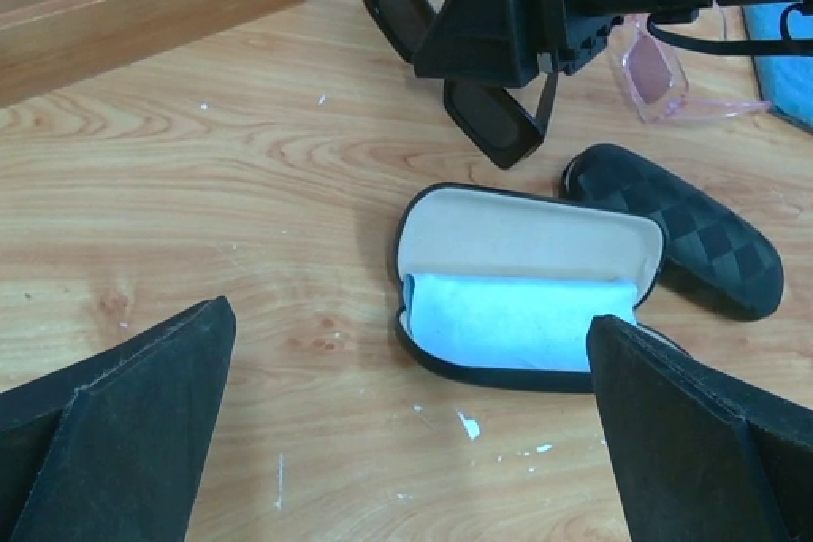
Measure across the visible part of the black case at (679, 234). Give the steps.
Actual size: about 16.0 cm
Edges: (570, 162), (780, 302)
Size in pixels = sqrt((780 - 570)^2 + (302 - 162)^2) = 252 px
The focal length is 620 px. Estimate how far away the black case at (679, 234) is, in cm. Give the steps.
Distance = focal length * actual size / size in pixels = 620 * 16.0 / 252 = 39.4 cm
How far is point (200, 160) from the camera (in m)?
0.302
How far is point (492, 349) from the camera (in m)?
0.303
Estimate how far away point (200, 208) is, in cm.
29.2
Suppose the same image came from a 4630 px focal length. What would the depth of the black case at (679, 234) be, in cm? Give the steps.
Distance = focal length * actual size / size in pixels = 4630 * 16.0 / 252 = 294.0 cm
